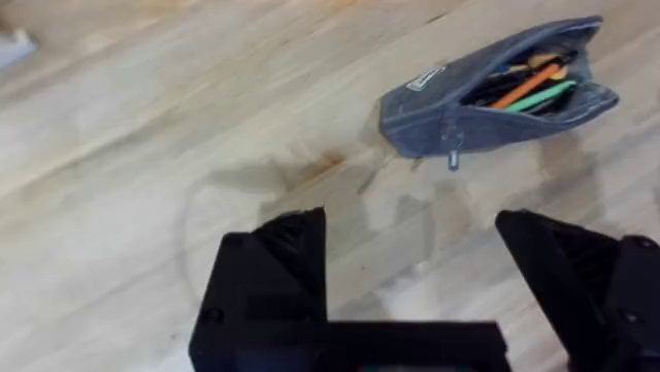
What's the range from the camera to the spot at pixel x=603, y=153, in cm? around 45 cm
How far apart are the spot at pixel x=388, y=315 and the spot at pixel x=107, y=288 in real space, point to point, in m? around 0.29 m
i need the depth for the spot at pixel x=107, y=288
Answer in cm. around 38 cm
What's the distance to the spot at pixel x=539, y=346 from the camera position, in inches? around 17 in
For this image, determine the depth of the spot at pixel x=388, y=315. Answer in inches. around 16 in
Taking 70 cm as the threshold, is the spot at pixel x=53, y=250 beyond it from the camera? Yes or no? no
